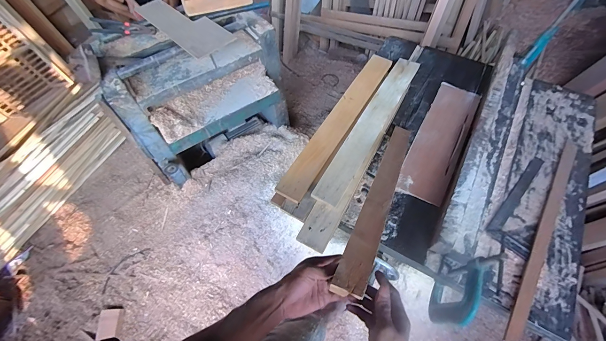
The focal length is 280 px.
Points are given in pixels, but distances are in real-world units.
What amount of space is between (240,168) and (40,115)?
6.005 feet

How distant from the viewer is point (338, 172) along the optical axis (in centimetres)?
75.1

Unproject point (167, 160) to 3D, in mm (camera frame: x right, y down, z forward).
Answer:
(-614, -44, 1279)

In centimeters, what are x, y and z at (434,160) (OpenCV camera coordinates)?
(38.6, -3.0, 82.6)

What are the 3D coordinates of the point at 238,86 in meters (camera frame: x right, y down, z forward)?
(-0.277, -0.362, 1.215)

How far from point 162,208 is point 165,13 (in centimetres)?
94.8

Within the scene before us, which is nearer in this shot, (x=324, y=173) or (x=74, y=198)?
(x=324, y=173)

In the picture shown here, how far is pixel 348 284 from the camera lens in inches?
16.23

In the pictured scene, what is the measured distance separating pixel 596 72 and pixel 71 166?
3.250 meters

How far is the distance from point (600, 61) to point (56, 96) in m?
3.578

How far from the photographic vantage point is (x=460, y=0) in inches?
67.46

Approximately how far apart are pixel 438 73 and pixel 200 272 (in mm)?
1318

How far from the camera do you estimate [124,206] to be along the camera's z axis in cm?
166.3

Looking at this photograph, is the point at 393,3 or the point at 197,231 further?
the point at 393,3

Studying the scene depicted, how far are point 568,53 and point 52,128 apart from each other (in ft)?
12.220

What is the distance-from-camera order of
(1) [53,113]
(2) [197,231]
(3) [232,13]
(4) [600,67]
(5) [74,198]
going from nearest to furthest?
(3) [232,13] → (2) [197,231] → (4) [600,67] → (5) [74,198] → (1) [53,113]

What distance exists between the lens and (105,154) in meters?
1.946

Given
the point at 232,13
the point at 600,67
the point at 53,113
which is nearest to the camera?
the point at 232,13

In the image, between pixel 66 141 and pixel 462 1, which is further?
pixel 66 141

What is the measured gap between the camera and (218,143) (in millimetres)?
1593

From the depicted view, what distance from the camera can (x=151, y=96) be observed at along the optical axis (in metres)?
1.039

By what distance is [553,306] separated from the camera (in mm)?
625

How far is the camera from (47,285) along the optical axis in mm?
1486
